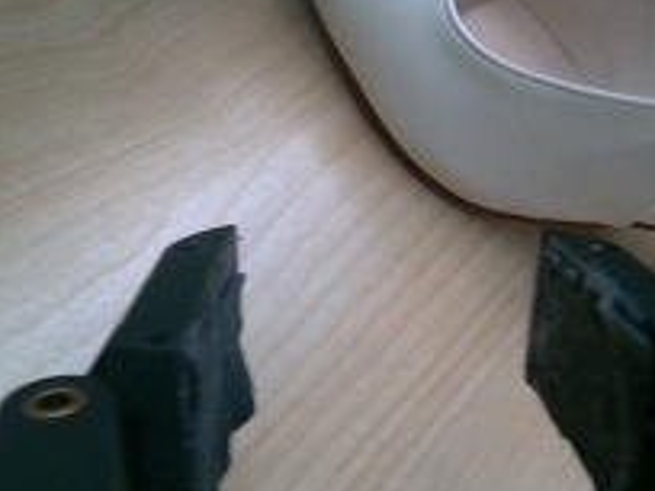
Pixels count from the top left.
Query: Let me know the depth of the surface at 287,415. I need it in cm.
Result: 14.8 cm.
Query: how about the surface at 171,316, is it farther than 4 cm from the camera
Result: Yes.
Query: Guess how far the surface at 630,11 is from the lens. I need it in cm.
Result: 19.8 cm.
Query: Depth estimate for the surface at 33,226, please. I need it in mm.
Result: 146 mm.
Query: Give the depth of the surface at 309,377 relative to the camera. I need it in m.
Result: 0.154 m.
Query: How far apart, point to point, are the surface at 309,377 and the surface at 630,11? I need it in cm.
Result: 13.7 cm.
